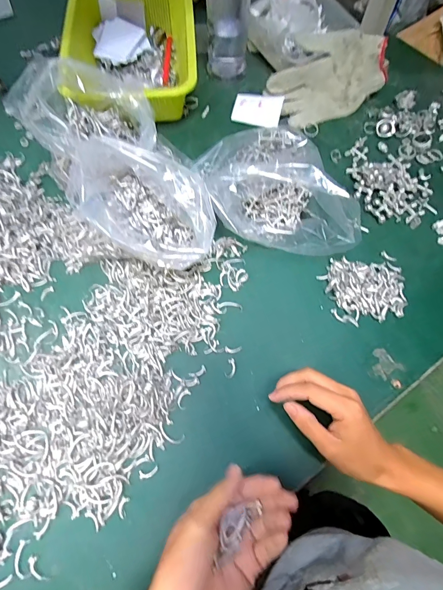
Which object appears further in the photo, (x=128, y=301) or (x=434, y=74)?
(x=434, y=74)

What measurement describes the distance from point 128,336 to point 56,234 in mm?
172

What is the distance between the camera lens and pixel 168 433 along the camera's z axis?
37.4 centimetres

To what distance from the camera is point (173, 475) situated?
0.361m

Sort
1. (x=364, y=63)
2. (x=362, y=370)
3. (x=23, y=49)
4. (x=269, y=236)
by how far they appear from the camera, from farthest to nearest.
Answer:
1. (x=23, y=49)
2. (x=364, y=63)
3. (x=269, y=236)
4. (x=362, y=370)

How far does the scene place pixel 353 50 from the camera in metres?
0.550

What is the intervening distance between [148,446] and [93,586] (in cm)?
12.4

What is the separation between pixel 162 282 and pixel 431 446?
41.03 inches

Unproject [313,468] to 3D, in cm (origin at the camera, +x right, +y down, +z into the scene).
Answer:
(9.4, 17.8, 36.3)

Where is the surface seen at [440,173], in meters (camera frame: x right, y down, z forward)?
(0.318, -0.176, 0.515)

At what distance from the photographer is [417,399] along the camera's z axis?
1085 millimetres

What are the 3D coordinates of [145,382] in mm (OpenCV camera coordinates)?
(-81, 93, 381)

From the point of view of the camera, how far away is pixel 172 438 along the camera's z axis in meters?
0.373

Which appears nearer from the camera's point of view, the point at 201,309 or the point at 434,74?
the point at 201,309

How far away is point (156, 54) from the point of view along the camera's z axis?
0.599 m

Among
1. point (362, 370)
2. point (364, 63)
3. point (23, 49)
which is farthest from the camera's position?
point (23, 49)

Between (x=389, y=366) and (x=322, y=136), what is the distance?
14.23 inches

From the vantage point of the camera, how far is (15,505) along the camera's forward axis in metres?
0.346

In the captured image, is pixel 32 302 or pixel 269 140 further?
pixel 269 140

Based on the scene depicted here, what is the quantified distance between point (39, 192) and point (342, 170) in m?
0.433

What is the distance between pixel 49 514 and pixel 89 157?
0.381 metres

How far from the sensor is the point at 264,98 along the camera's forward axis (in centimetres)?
56.3

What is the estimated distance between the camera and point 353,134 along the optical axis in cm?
55.0
